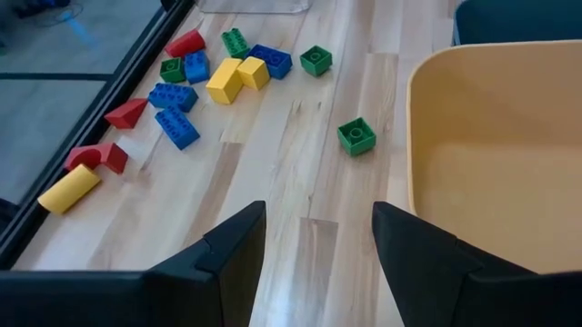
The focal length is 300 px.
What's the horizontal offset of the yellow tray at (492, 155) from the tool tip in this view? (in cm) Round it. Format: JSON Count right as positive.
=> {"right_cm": 19}
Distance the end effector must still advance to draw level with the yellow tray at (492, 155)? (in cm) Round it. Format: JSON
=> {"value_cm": 18}
